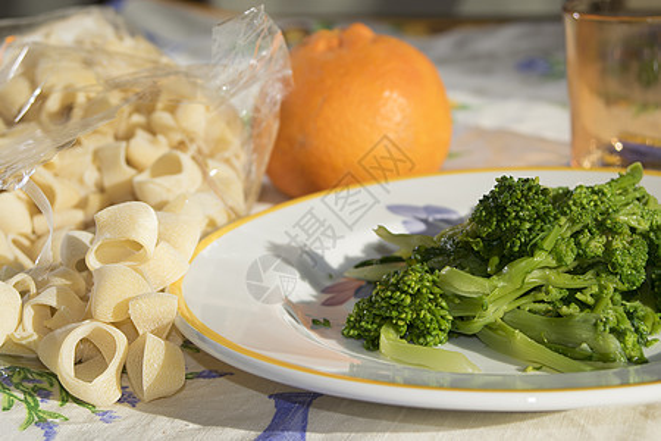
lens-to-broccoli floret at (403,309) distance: 16.6 inches.
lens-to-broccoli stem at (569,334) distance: 16.4 inches.
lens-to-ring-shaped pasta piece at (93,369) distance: 16.8 inches.
